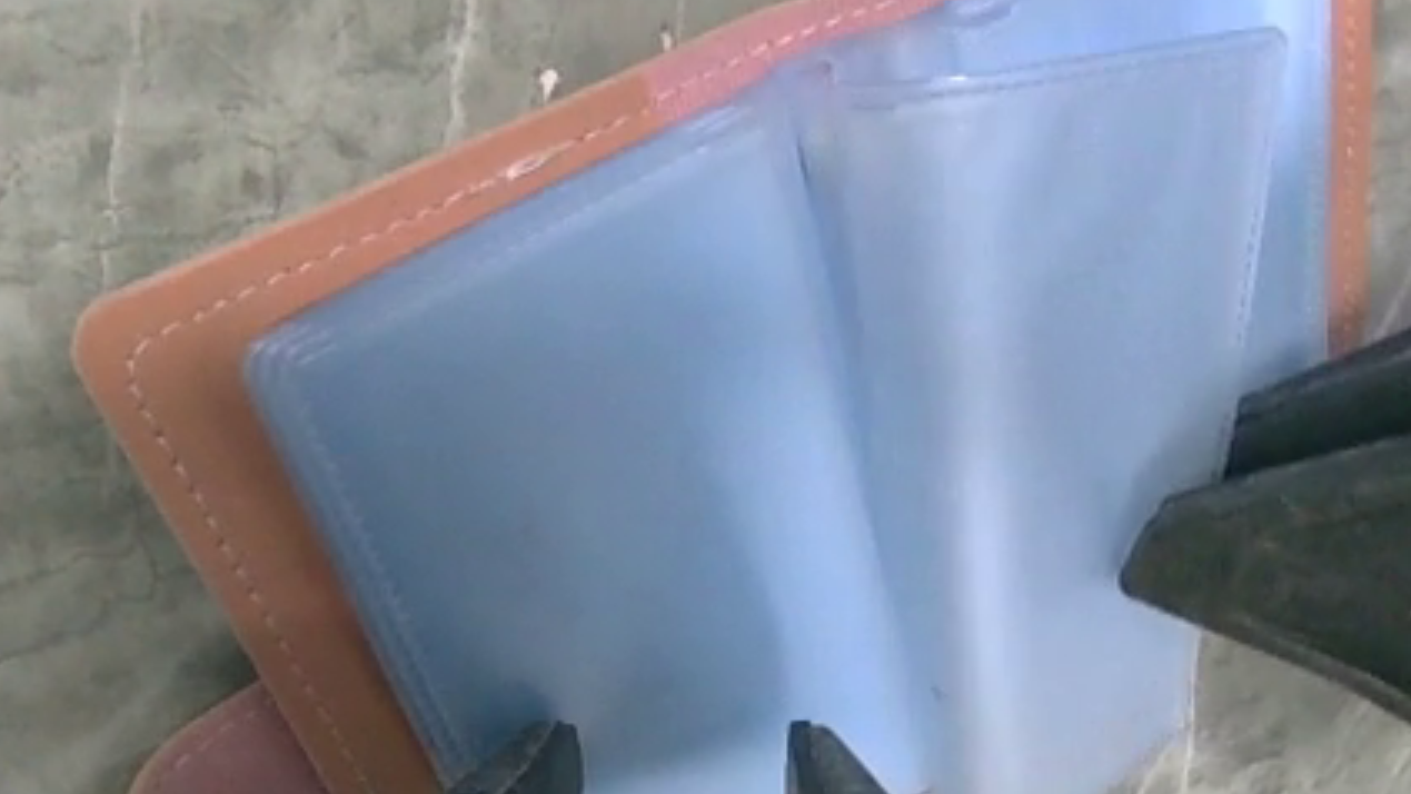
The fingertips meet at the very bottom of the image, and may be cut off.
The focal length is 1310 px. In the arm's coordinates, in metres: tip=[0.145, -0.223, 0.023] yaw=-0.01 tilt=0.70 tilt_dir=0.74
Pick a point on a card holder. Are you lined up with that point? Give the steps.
Card holder: at (1045, 228)
Where the gripper would land if lowered vertically: (699, 727)
Gap right in the picture ≈ 0.040 m
Gap up in the picture ≈ 0.055 m
Picture right, in the arm's axes = (cos(yaw), sin(yaw)) = (cos(-0.01), sin(-0.01)) = (1.000, -0.010)
Picture up, in the arm's axes = (-sin(yaw), cos(yaw)) = (0.010, 1.000)
Move = gap right × picture right + gap up × picture up = 0.040 × (1.000, -0.010) + 0.055 × (0.010, 1.000) = (0.041, 0.055) m
New position = tip + move = (0.145, -0.223) + (0.041, 0.055) = (0.186, -0.168) m
Length of the move = √(0.041² + 0.055²) = 0.069 m
Lined up (within 0.02 m)? 0.069 ≥ 0.02, so no
